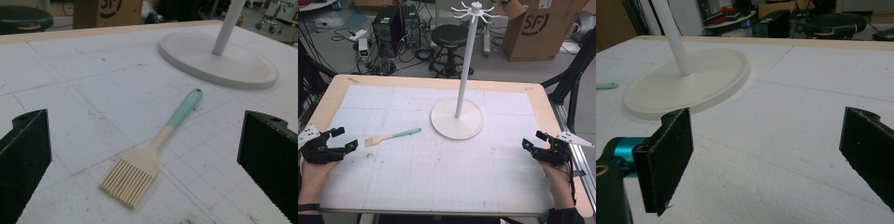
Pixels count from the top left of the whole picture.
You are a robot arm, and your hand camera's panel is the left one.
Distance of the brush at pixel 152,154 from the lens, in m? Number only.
0.210

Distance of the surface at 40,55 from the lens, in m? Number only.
0.318

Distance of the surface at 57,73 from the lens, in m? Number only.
0.288

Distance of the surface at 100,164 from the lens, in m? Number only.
0.189

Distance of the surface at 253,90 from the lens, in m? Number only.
0.374

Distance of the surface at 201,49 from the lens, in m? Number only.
0.444

